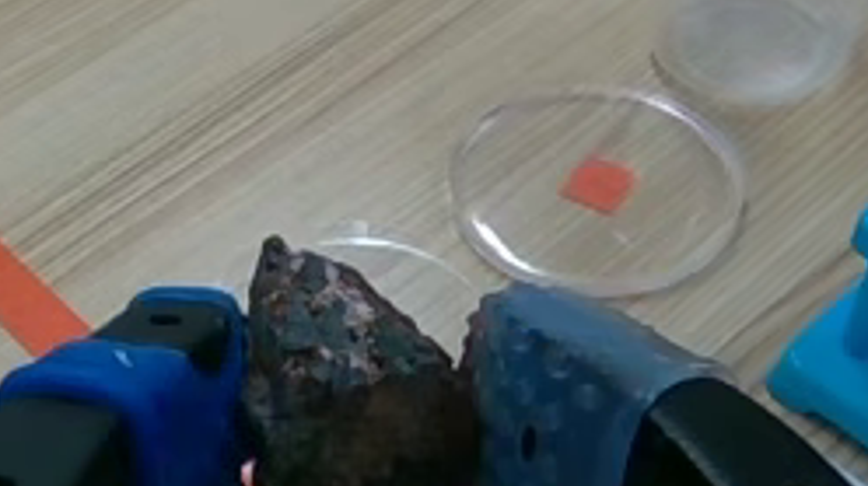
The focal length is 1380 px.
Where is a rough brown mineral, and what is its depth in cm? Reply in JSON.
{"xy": [355, 400], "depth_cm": 13.6}
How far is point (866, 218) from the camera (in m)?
0.326
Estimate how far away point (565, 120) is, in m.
0.466
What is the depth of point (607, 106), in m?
0.467
